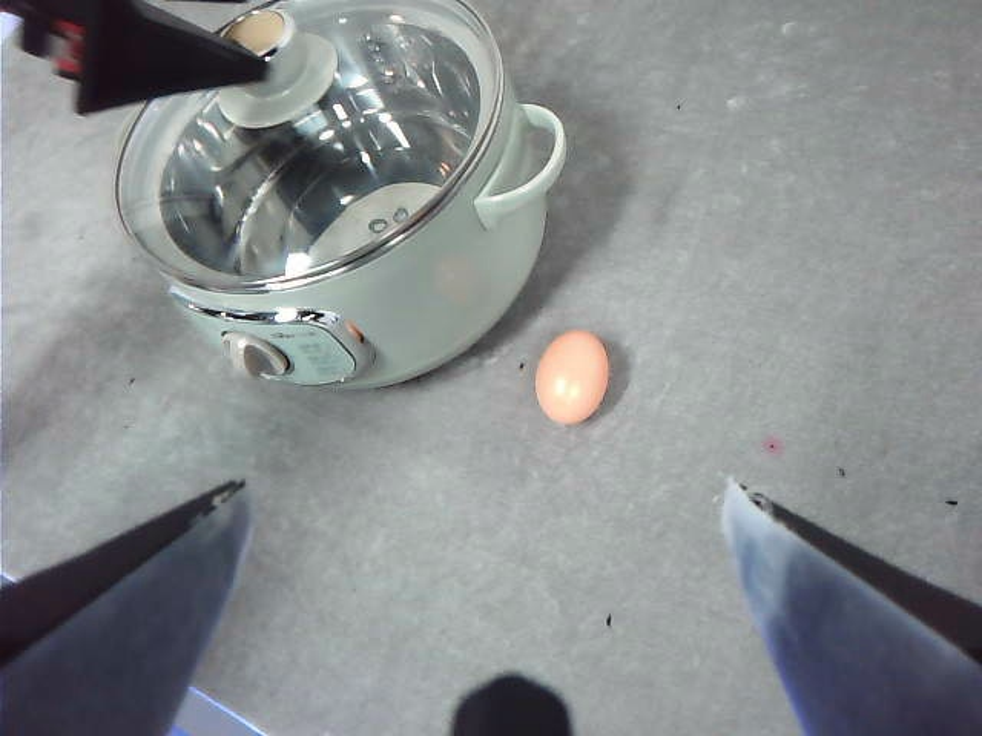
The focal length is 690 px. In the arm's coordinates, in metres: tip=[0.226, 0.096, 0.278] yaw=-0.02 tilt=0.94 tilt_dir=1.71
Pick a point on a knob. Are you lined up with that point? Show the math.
Knob: at (253, 359)
Spot straight below the gripper: (607, 680)
Gap right in the picture ≈ -0.182 m
Gap up in the picture ≈ 0.162 m
Picture right, in the arm's axes = (cos(yaw), sin(yaw)) = (cos(-0.02), sin(-0.02)) = (1.000, -0.020)
Picture up, in the arm's axes = (-sin(yaw), cos(yaw)) = (0.020, 1.000)
Move = gap right · picture right + gap up · picture up = -0.182 · (1.000, -0.020) + 0.162 · (0.020, 1.000) = (-0.179, 0.166) m
Goal = tip + move = (0.226, 0.096) + (-0.179, 0.166) = (0.047, 0.262) m
Distance to move = √((-0.179)² + 0.166²) = 0.244 m
Lined up (within 0.02 m)? 0.244 ≥ 0.02, so no
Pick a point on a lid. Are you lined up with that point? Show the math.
Lid: at (273, 183)
Spot straight below the gripper: (607, 680)
Gap right in the picture ≈ -0.212 m
Gap up in the picture ≈ 0.328 m
Picture right, in the arm's axes = (cos(yaw), sin(yaw)) = (cos(-0.02), sin(-0.02)) = (1.000, -0.020)
Picture up, in the arm's axes = (-sin(yaw), cos(yaw)) = (0.020, 1.000)
Move = gap right · picture right + gap up · picture up = -0.212 · (1.000, -0.020) + 0.328 · (0.020, 1.000) = (-0.205, 0.332) m
Goal = tip + move = (0.226, 0.096) + (-0.205, 0.332) = (0.021, 0.428) m
Distance to move = √((-0.205)² + 0.332²) = 0.390 m
Lined up (within 0.02 m)? 0.390 ≥ 0.02, so no
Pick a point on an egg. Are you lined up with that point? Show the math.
Egg: at (574, 367)
Spot straight below the gripper: (607, 680)
Gap right in the picture ≈ -0.003 m
Gap up in the picture ≈ 0.160 m
Picture right, in the arm's axes = (cos(yaw), sin(yaw)) = (cos(-0.02), sin(-0.02)) = (1.000, -0.020)
Picture up, in the arm's axes = (-sin(yaw), cos(yaw)) = (0.020, 1.000)
Move = gap right · picture right + gap up · picture up = -0.003 · (1.000, -0.020) + 0.160 · (0.020, 1.000) = (0.000, 0.160) m
Goal = tip + move = (0.226, 0.096) + (0.000, 0.160) = (0.226, 0.256) m
Distance to move = √(0.000² + 0.160²) = 0.160 m
Lined up (within 0.02 m)? 0.160 ≥ 0.02, so no
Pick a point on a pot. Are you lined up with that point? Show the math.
Pot: at (339, 213)
Spot straight below the gripper: (607, 680)
Gap right in the picture ≈ -0.178 m
Gap up in the picture ≈ 0.328 m
Picture right, in the arm's axes = (cos(yaw), sin(yaw)) = (cos(-0.02), sin(-0.02)) = (1.000, -0.020)
Picture up, in the arm's axes = (-sin(yaw), cos(yaw)) = (0.020, 1.000)
Move = gap right · picture right + gap up · picture up = -0.178 · (1.000, -0.020) + 0.328 · (0.020, 1.000) = (-0.171, 0.332) m
Goal = tip + move = (0.226, 0.096) + (-0.171, 0.332) = (0.055, 0.428) m
Distance to move = √((-0.171)² + 0.332²) = 0.373 m
Lined up (within 0.02 m)? 0.373 ≥ 0.02, so no
